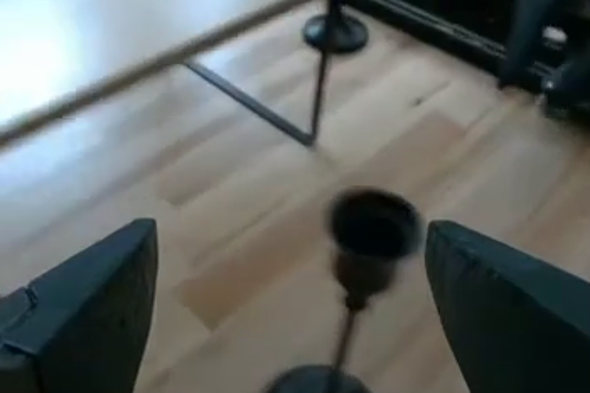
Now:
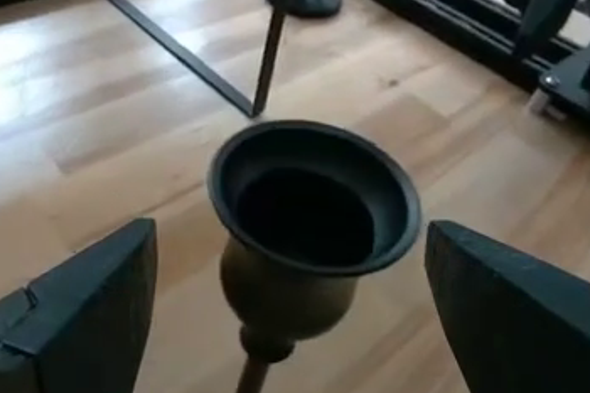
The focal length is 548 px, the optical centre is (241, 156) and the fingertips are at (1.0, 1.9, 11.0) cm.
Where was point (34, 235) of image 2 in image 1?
[163, 256]
